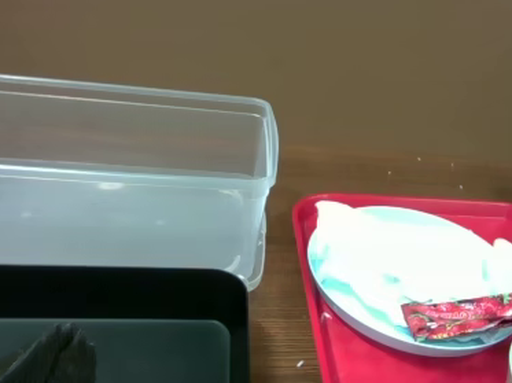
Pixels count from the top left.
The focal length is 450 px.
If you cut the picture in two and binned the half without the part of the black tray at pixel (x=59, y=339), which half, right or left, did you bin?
right
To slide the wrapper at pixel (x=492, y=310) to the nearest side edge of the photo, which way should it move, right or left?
right
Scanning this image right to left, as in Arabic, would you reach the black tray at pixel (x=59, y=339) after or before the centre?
after
